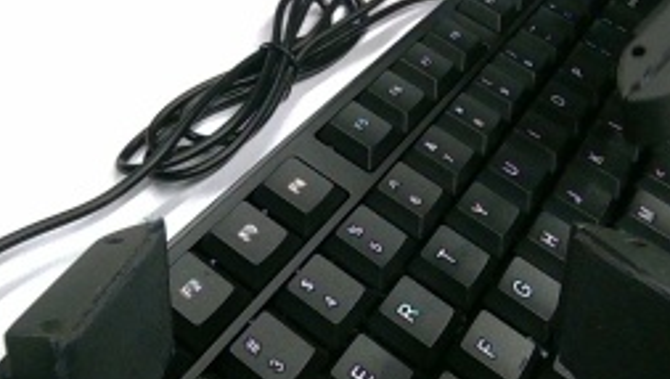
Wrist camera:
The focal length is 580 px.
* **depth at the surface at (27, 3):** 8.1 in
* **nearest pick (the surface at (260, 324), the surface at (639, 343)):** the surface at (639, 343)
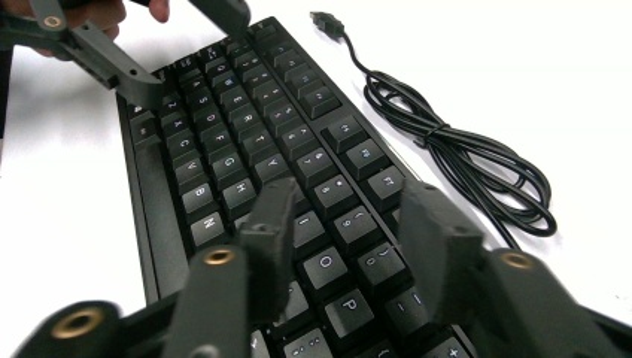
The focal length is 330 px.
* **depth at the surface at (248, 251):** 2.8 in
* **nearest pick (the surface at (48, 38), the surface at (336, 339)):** the surface at (336, 339)
